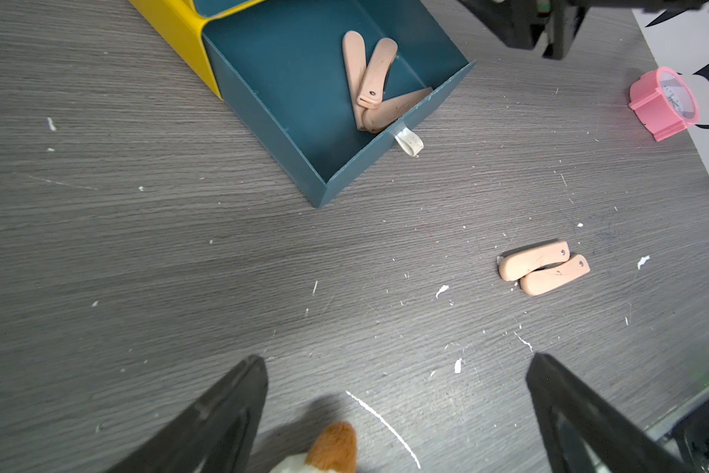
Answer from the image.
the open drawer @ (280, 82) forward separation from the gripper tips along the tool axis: 22 centimeters
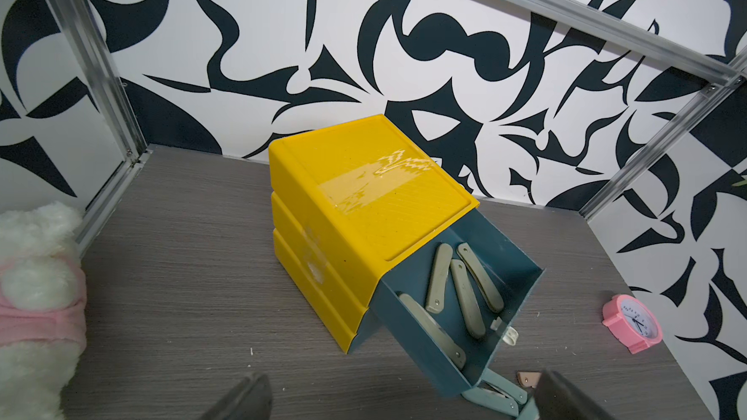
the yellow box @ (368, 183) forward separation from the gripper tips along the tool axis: 26 centimeters
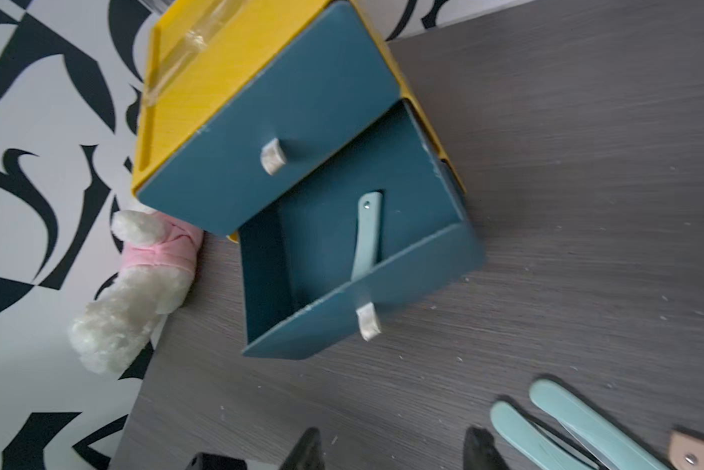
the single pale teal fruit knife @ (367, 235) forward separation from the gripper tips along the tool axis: 20 centimeters
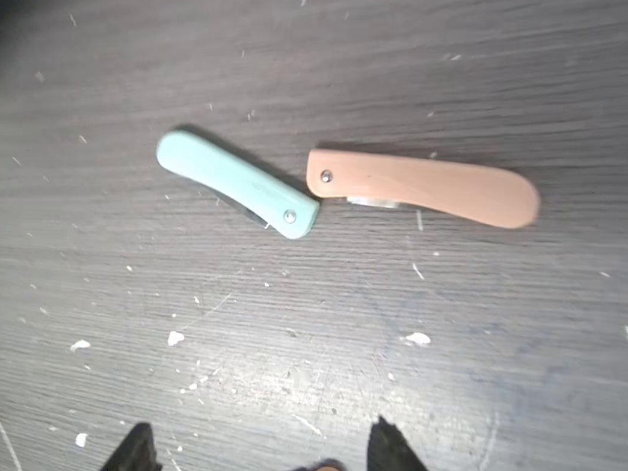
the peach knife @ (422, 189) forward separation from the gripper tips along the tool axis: 10 centimeters
